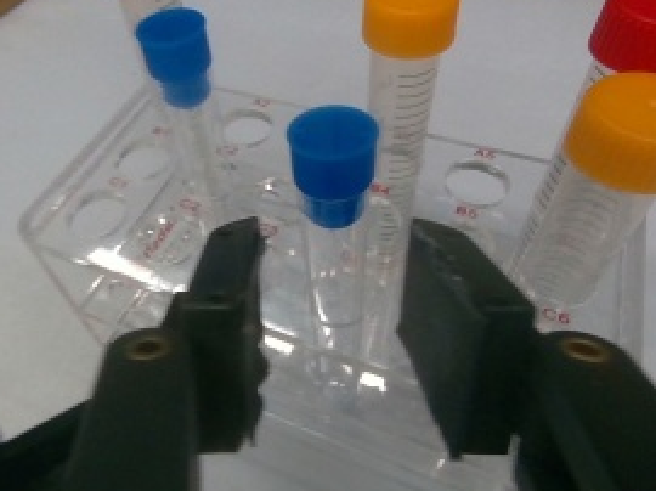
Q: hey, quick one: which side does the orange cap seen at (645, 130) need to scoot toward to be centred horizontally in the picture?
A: left
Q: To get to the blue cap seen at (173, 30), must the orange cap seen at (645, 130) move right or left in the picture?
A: left
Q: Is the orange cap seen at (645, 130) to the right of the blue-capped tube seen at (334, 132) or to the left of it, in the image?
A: right
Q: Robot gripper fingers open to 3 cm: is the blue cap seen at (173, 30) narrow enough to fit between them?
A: yes
